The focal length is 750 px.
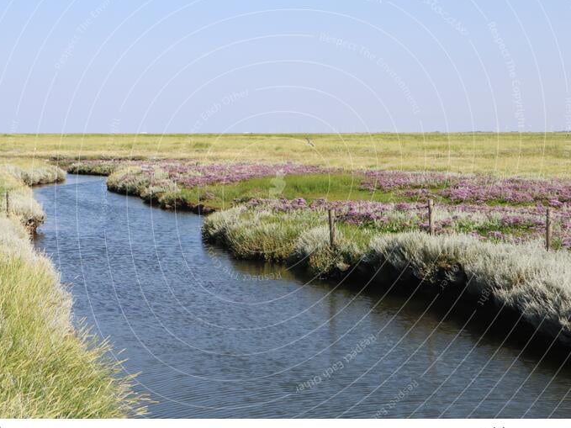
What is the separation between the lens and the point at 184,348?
1454 centimetres

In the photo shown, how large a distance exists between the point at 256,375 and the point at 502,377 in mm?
4203

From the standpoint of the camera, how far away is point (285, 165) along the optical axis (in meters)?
61.1

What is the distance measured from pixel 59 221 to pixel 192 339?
67.3 ft

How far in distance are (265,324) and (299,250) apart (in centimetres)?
713

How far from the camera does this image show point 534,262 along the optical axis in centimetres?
1670

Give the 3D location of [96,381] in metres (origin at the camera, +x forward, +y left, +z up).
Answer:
(8.85, 2.25, -1.99)

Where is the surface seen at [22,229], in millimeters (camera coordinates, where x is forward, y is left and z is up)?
(26303, 9299, -564)

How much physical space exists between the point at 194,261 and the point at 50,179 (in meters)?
39.7

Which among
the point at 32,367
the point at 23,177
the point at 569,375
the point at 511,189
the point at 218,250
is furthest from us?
the point at 23,177

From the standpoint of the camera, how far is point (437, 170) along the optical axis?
5584 cm

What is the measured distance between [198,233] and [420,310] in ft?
50.1

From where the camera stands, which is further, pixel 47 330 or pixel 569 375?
pixel 569 375

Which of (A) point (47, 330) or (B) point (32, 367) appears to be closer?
(B) point (32, 367)

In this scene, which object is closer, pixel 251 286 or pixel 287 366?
pixel 287 366

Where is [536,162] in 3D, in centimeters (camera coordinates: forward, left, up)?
(6435, -2154, 439)

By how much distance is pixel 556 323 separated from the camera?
561 inches

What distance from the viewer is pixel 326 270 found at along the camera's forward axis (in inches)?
860

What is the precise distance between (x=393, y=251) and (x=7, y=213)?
16.1 m

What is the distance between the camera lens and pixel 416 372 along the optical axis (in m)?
13.3

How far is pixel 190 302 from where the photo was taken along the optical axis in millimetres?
18701

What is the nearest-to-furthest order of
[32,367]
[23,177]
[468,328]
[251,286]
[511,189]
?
1. [32,367]
2. [468,328]
3. [251,286]
4. [511,189]
5. [23,177]

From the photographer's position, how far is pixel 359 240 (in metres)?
22.8
